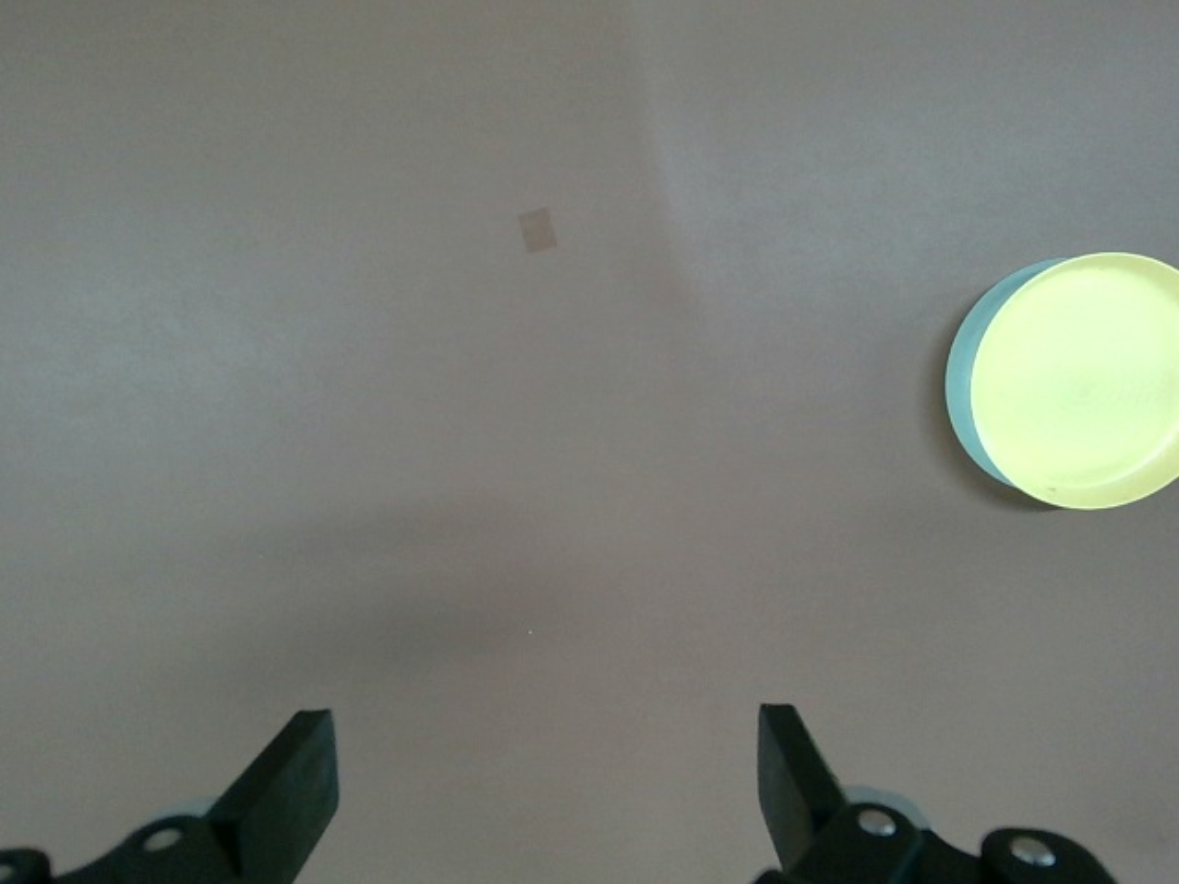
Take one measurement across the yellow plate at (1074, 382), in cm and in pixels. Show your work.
True size ≈ 18.6 cm
Edges: (1074, 258), (1074, 507)
Size in the image = 507 − 258 = 249 px
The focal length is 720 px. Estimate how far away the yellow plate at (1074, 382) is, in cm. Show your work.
Distance = focal length × true size / size in the image = 720 × 18.6 / 249 = 53.8 cm
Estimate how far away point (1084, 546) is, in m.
0.565
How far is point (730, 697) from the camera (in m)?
0.589
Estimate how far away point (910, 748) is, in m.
0.591
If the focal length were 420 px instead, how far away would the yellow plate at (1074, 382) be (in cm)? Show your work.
Distance = focal length × true size / size in the image = 420 × 18.6 / 249 = 31.4 cm
